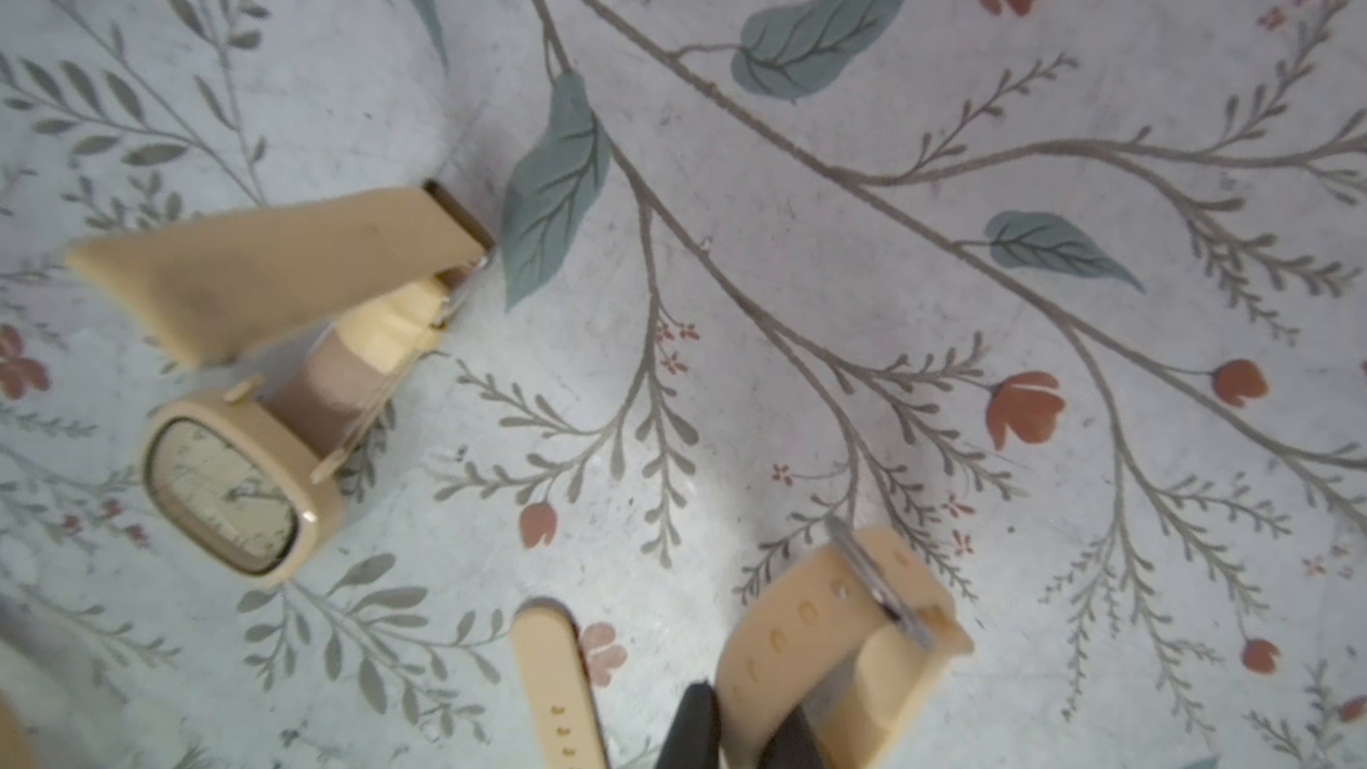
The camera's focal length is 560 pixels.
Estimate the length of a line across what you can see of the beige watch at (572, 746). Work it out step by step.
Real size: about 1.5 cm
Endpoints: (542, 755), (601, 739)
Size in pixels = sqrt((601 - 542)^2 + (755 - 739)^2) = 61 px
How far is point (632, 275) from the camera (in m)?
0.106
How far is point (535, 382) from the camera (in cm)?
11.1
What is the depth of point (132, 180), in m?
0.102
